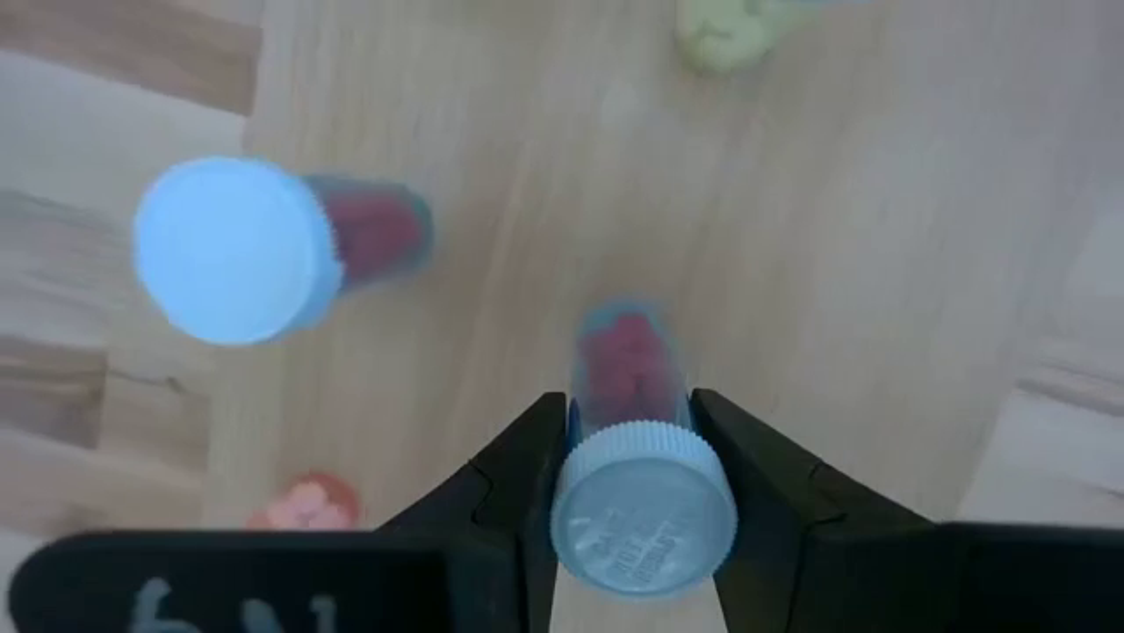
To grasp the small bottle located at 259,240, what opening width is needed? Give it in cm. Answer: about 2.4 cm
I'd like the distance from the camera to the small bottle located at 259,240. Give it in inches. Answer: about 3.2 in
